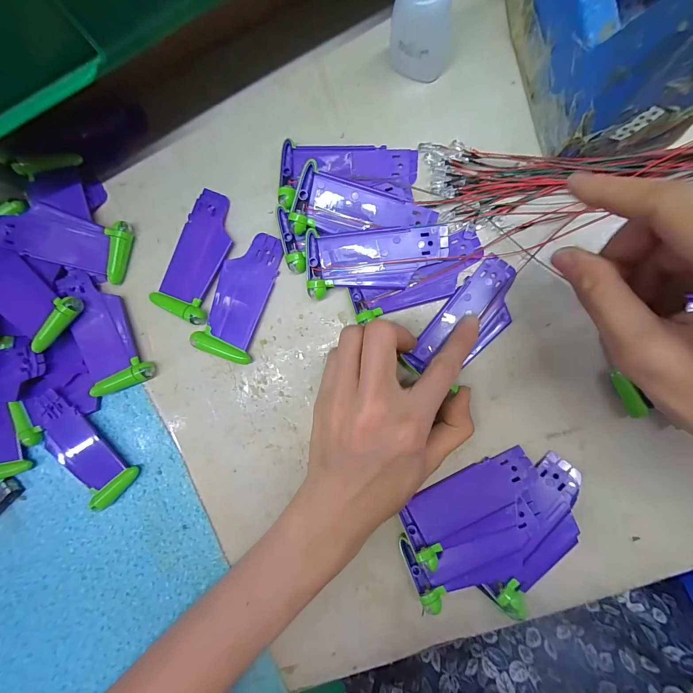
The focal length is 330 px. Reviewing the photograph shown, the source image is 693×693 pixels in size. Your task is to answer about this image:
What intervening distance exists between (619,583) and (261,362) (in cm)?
26.8

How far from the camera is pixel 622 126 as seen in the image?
17.0 centimetres

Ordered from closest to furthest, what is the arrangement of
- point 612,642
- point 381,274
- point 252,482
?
point 381,274
point 252,482
point 612,642

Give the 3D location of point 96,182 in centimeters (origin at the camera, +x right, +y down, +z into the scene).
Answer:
(-18.6, -12.2, 24.3)

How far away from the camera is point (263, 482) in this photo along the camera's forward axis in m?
0.233

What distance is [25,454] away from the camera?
247 millimetres

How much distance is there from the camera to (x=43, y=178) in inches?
9.13

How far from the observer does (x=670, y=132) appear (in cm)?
18.2

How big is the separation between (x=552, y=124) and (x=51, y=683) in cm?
52.1

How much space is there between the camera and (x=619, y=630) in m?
0.283

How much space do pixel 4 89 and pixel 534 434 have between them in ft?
1.326

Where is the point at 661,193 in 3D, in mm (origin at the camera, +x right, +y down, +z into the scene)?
(115, -56, 119)

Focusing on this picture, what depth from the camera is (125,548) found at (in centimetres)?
24.3

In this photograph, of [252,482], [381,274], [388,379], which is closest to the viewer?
[388,379]

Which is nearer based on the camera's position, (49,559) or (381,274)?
(381,274)

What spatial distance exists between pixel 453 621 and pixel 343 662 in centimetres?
8.2

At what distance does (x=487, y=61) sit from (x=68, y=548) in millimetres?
452

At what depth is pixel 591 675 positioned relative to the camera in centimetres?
25.9

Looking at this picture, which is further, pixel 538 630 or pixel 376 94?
pixel 538 630

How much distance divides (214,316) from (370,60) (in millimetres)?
201

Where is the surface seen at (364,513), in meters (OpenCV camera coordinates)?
(0.010, 0.095, 0.185)

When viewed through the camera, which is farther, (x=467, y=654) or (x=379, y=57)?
(x=467, y=654)

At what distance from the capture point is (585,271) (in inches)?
5.70
